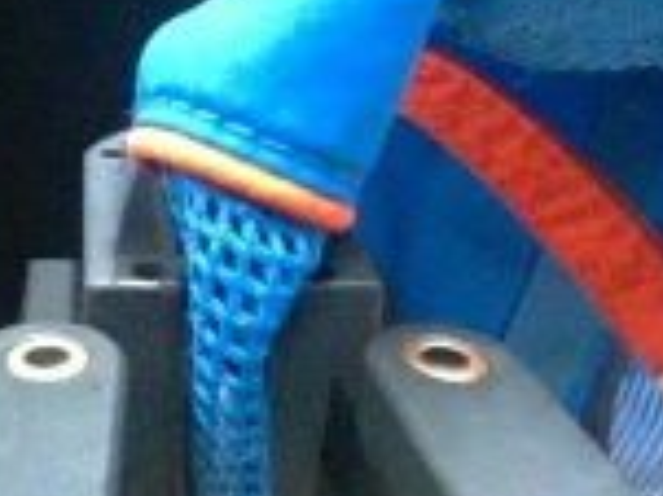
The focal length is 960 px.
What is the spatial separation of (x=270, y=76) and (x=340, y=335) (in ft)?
0.08

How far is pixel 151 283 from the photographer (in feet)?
0.27

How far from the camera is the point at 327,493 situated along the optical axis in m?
0.09

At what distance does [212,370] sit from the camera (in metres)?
0.08

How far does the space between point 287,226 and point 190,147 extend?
1.0cm

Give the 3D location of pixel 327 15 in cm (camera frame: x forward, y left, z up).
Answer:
(7.9, 0.0, 1.9)

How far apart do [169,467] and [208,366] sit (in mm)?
12

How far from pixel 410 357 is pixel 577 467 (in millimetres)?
17

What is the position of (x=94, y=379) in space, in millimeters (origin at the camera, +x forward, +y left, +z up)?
(71, 18, -10)

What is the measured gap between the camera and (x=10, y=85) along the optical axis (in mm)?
1138

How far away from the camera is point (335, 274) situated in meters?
0.09

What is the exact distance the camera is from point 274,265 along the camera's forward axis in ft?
0.26

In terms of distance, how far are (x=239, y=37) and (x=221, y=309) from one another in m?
0.02

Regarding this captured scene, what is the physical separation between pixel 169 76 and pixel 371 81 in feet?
0.06

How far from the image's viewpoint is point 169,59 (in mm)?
83

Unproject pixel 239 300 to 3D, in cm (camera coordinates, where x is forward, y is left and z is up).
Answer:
(8.0, 0.8, -0.4)

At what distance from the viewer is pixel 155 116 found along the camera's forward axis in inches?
3.23

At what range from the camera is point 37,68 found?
1.13m
